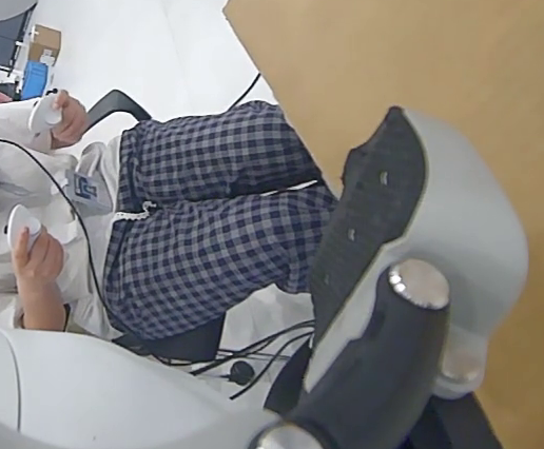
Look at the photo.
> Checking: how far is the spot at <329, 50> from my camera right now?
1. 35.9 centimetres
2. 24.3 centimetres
2
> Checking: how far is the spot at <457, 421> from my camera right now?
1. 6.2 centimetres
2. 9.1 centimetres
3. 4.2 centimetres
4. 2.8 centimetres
2
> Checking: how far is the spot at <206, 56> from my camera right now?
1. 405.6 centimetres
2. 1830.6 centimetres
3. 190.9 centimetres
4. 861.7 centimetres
3
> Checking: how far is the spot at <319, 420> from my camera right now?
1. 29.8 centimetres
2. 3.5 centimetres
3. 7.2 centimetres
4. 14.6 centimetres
3
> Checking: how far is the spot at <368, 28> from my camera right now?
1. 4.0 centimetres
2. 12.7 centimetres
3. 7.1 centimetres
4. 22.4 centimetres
4
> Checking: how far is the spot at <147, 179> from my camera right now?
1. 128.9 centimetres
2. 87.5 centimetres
2
